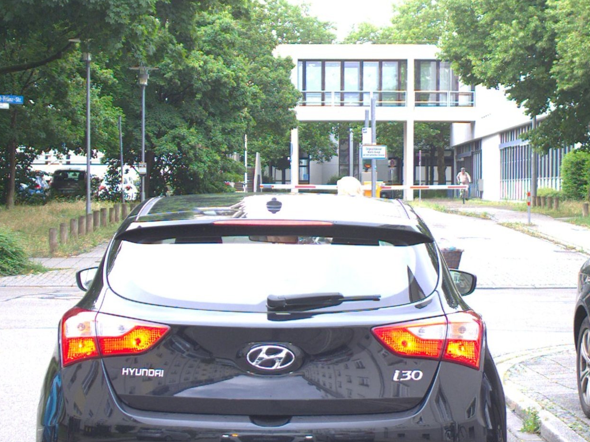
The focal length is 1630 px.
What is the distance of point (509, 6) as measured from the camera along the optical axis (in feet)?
165

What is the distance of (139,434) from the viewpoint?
5695 mm

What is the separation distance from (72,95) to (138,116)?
10.2 metres

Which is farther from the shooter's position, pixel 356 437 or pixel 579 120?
pixel 579 120

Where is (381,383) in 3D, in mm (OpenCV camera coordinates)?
(297, 556, 5604)

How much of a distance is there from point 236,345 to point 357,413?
490 mm

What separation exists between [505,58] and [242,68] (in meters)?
12.8

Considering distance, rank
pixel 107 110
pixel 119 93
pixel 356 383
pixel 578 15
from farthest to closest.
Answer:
pixel 119 93
pixel 107 110
pixel 578 15
pixel 356 383

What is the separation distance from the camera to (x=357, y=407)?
5643 millimetres

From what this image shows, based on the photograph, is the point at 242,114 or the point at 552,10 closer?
the point at 552,10

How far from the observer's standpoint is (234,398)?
5.67 meters

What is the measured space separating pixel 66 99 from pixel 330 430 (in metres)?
46.0

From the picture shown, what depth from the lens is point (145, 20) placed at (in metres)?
31.9

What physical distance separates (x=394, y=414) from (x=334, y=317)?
1.31ft

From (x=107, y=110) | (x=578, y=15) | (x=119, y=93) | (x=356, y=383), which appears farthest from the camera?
(x=119, y=93)

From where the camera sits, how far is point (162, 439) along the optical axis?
562 cm

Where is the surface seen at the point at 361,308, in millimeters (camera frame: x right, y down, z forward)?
(257, 337, 6305)

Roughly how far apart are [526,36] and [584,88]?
2.73 meters

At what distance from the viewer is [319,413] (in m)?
5.66

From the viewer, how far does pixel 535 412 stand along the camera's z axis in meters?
10.7

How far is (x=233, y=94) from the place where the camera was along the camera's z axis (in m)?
61.1

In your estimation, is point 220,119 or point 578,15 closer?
point 578,15

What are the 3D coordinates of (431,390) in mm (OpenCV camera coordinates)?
(480, 593, 5737)
